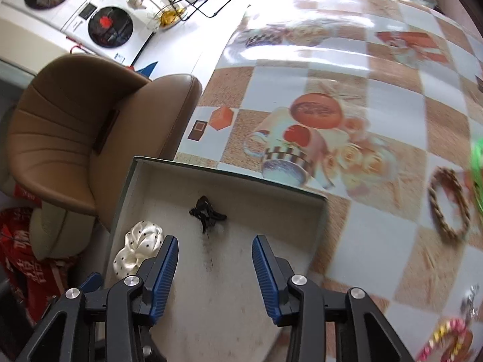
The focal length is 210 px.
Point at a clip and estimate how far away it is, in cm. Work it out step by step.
Pixel: (206, 216)
Edge pixels: (197, 200), (214, 224)
Span in pixels = sqrt((214 - 197)^2 + (224 - 200)^2) = 29 px
Real span: about 2.8 cm
Distance from the camera = focal length * real span / span in pixels = 210 * 2.8 / 29 = 20.3 cm
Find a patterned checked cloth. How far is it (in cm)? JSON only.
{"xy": [320, 95], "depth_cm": 16.8}
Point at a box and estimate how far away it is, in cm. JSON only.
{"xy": [295, 234], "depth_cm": 15.4}
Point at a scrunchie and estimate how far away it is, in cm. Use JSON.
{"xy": [138, 249], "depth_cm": 20.0}
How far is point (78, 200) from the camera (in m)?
0.558
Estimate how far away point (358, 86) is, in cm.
14.7
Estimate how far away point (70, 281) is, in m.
1.470
